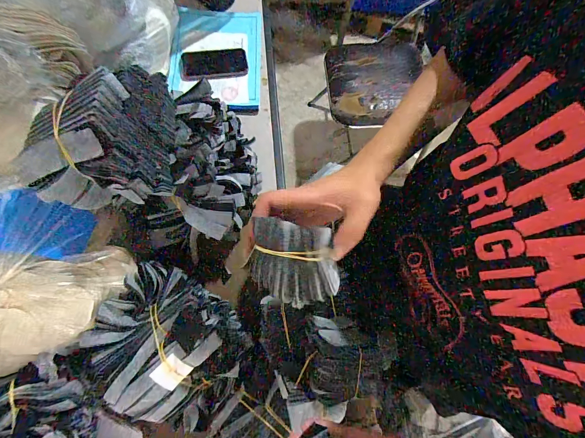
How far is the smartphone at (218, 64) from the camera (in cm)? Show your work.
Opposite edges: (180, 68), (247, 62)
Actual size across the line of sight: about 16.1 cm
Size in the image = sqrt((247 - 180)^2 + (68 - 62)^2) = 67 px
Focal length: about 310 px
Distance from the camera = focal length * actual size / size in the image = 310 * 16.1 / 67 = 74.5 cm
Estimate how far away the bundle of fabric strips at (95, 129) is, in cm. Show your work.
Opposite edges: (26, 138), (175, 137)
Actual size across the line of sight: about 19.6 cm
Size in the image = sqrt((175 - 26)^2 + (138 - 137)^2) = 149 px
Distance from the camera = focal length * actual size / size in the image = 310 * 19.6 / 149 = 40.8 cm
